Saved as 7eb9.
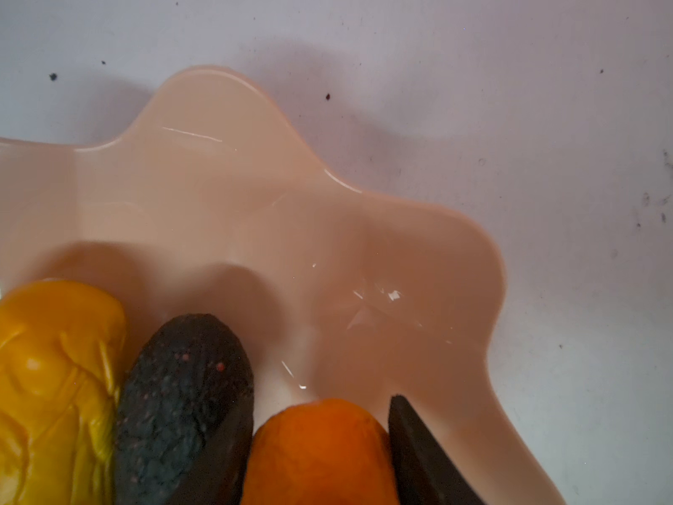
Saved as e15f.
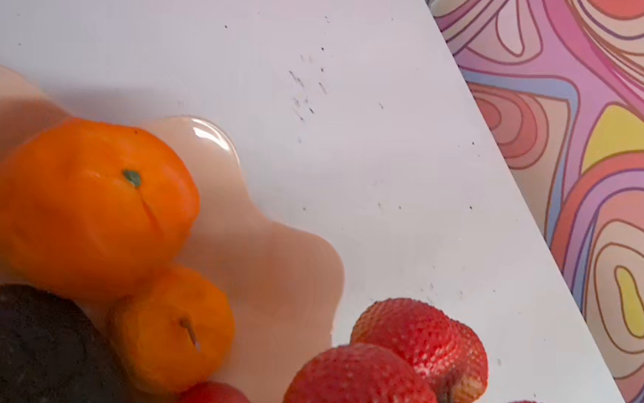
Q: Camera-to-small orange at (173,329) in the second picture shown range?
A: It's about 25.2 centimetres away.
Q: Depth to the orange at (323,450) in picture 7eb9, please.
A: It's about 7.5 centimetres away.
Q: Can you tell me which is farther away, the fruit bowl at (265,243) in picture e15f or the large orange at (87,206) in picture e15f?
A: Looks like the fruit bowl.
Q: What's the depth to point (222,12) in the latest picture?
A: Looks like 44.6 centimetres.
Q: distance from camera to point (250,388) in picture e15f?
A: 28.8 centimetres or so.
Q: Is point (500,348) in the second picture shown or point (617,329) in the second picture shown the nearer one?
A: Point (500,348) in the second picture shown is closer to the camera.
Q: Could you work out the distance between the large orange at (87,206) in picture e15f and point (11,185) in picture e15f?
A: Roughly 3.0 centimetres.
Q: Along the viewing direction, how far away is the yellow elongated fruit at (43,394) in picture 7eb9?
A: The yellow elongated fruit at (43,394) in picture 7eb9 sits about 8.3 centimetres away.
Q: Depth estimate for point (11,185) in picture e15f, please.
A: I'd say 22.1 centimetres.
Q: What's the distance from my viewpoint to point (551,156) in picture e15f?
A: Roughly 65.1 centimetres.
